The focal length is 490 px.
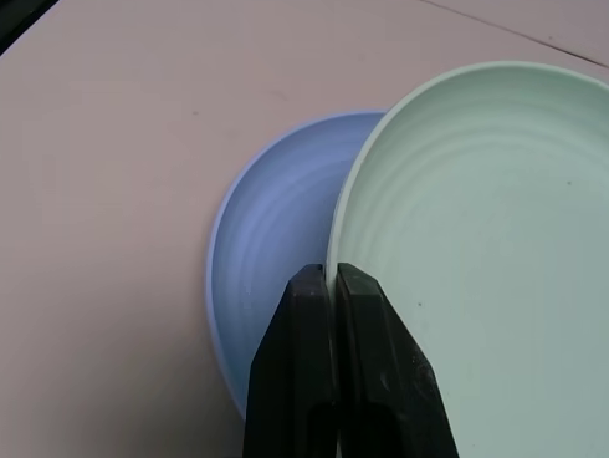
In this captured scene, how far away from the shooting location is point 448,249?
0.154m

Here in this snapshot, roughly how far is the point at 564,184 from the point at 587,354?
56mm

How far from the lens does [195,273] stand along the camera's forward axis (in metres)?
0.200

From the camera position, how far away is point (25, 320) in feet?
0.567

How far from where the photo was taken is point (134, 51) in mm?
263

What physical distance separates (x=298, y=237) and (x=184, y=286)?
53 millimetres

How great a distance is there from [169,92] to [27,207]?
0.311 ft

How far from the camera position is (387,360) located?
83mm

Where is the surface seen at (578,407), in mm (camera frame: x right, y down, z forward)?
(81, 53, 148)

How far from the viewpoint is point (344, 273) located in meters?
0.110

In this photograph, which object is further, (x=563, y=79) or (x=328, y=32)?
(x=328, y=32)

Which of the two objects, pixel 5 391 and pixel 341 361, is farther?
pixel 5 391

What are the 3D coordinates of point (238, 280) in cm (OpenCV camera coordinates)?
(-2.7, 2.0, 19.2)

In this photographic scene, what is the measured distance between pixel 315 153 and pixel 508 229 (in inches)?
3.86

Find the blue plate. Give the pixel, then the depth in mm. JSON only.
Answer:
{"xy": [275, 244], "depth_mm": 208}

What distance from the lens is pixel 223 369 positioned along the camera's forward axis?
0.560ft

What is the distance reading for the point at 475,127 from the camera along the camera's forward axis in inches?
6.44
